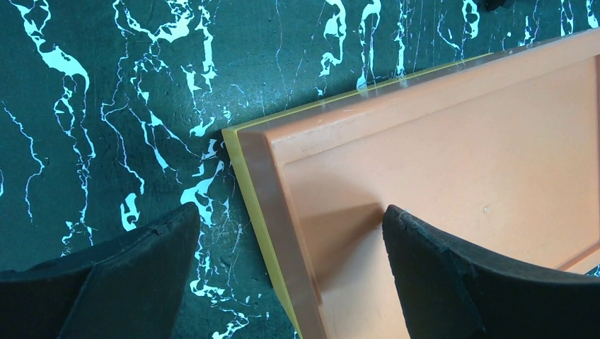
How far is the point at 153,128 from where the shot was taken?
23.9 centimetres

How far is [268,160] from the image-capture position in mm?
125

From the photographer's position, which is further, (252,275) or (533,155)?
(252,275)

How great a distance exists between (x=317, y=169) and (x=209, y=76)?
0.160m

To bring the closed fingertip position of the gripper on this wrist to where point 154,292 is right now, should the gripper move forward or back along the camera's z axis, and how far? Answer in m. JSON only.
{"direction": "back", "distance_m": 0.049}

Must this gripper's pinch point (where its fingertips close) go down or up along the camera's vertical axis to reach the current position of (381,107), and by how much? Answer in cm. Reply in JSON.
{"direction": "up", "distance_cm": 4.6}

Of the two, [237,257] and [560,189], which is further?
[237,257]

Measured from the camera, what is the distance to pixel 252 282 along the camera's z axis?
0.287 metres

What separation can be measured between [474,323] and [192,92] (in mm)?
236

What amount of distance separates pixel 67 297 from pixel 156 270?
41 mm

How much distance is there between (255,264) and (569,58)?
27.3cm

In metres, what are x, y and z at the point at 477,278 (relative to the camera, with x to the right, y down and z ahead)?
(0.045, 0.026, 0.074)

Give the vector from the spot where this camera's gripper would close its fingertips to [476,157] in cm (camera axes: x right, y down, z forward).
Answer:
(10.3, -2.6, 1.8)

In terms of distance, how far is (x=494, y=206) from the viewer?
0.178 m

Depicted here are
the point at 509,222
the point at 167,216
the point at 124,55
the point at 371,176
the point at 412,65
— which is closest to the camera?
the point at 167,216

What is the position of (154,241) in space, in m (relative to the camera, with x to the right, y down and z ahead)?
(-0.046, 0.023, 0.099)

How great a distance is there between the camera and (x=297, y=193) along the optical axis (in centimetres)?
13.1

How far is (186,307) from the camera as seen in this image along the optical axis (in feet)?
0.881

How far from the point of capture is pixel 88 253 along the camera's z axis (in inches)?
3.29

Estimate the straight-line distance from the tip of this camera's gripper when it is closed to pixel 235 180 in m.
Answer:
0.129

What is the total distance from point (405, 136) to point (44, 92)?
0.241 metres

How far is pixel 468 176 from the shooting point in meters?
0.167

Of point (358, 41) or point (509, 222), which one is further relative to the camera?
point (358, 41)

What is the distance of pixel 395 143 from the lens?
0.145m

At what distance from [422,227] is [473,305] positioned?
0.038 metres

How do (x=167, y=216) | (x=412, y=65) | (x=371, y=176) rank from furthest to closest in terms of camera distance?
(x=412, y=65) → (x=371, y=176) → (x=167, y=216)

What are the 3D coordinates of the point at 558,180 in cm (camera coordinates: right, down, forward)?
(17.5, 0.5, 20.0)
